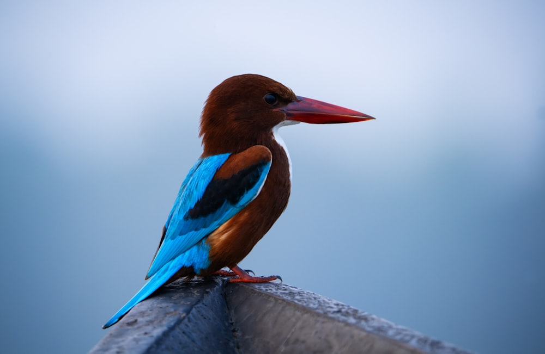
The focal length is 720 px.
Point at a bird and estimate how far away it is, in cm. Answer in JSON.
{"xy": [233, 182], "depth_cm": 45.3}
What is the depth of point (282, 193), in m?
0.469
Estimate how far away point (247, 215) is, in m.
0.455
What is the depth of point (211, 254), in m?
0.454
